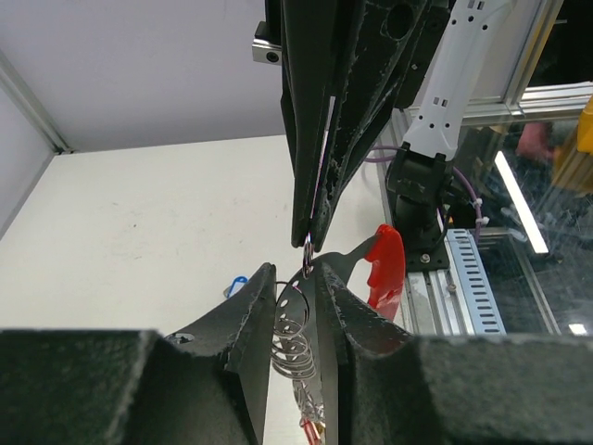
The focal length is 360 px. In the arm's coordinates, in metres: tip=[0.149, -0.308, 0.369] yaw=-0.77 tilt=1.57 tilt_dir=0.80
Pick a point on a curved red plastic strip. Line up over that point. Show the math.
Curved red plastic strip: at (385, 255)
Where the gripper would land: (297, 270)
Gap right in the picture ≈ 0.042 m
Gap up in the picture ≈ 0.030 m
Picture right, in the arm's axes = (cos(yaw), sin(yaw)) = (cos(-0.77), sin(-0.77)) = (0.718, -0.696)
Picture up, in the arm's axes = (-sin(yaw), cos(yaw)) = (0.696, 0.718)
Move = gap right × picture right + gap up × picture up = 0.042 × (0.718, -0.696) + 0.030 × (0.696, 0.718) = (0.051, -0.008) m
Goal = tip + move = (0.149, -0.308) + (0.051, -0.008) = (0.200, -0.316) m
Distance to move = √(0.051² + (-0.008)²) = 0.052 m
Already lined up (within 0.02 m)? 0.052 ≥ 0.02, so no
